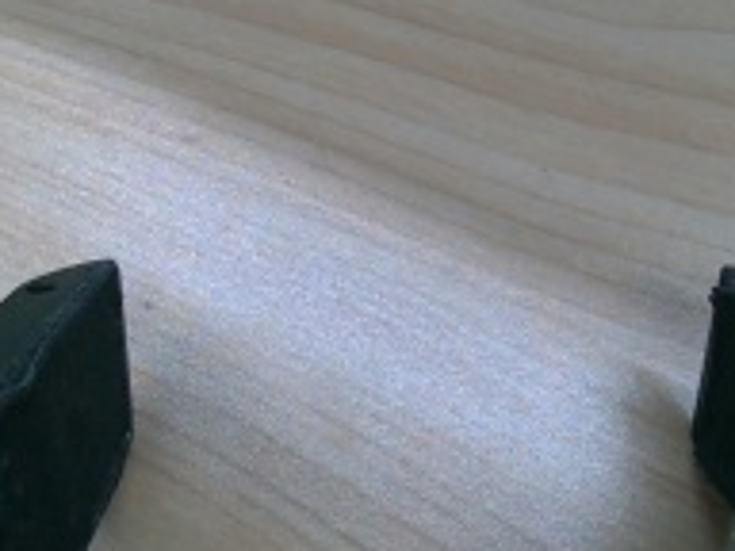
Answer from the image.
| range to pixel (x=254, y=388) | 11 cm. |
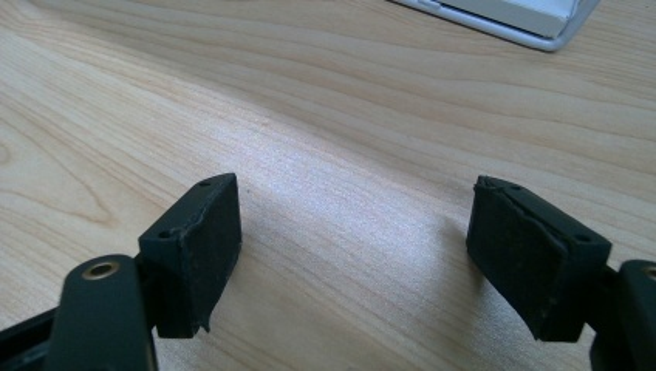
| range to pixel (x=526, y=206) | 7 cm. |
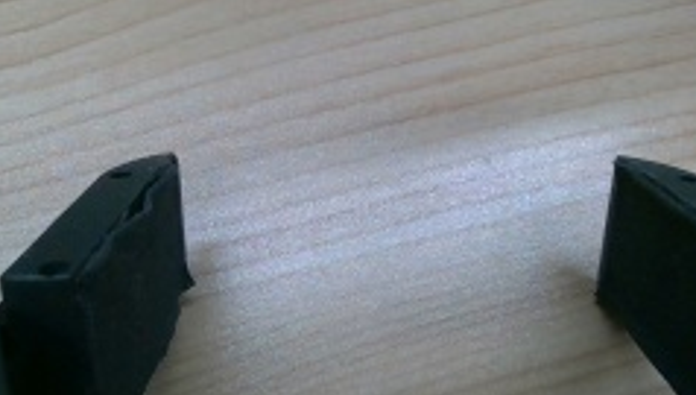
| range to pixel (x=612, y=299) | 10 cm. |
